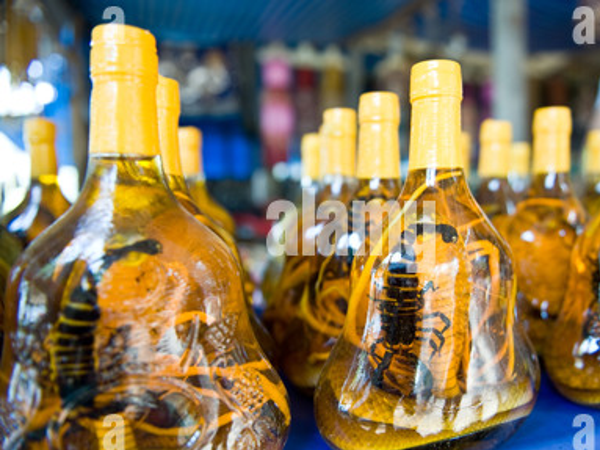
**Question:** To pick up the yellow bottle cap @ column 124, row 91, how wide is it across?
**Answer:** Approximately 0.029 m

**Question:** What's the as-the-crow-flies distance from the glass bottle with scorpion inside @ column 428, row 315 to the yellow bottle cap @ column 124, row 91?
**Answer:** Approximately 0.187 m

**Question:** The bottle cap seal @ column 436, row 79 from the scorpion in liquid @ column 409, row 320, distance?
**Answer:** Approximately 0.126 m

